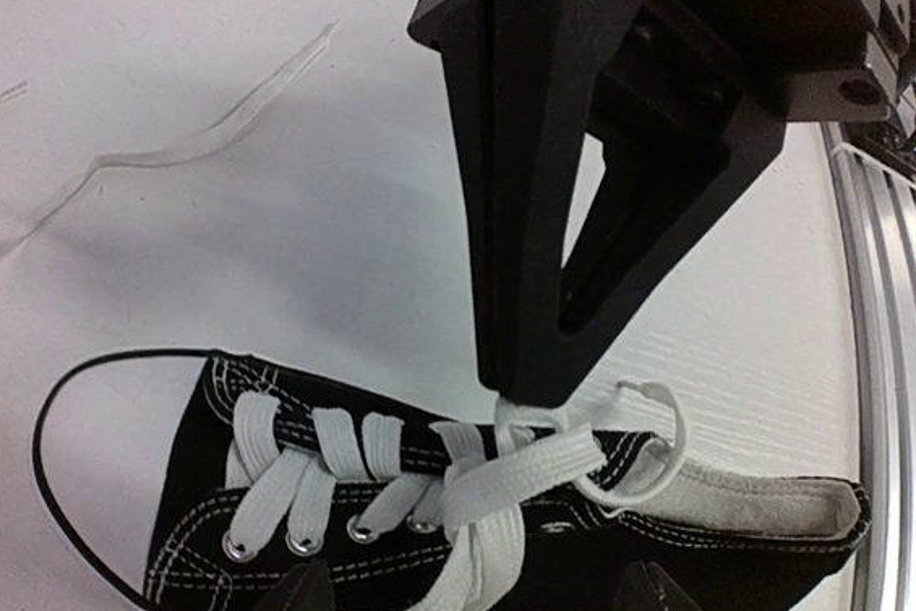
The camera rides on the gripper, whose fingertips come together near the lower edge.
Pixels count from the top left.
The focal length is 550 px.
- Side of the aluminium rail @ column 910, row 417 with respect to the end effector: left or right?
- Pretty sure it's right.
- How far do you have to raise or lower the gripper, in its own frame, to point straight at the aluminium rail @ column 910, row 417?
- It's 5.6cm down.
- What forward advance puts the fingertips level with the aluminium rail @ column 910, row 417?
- 11.2cm more.
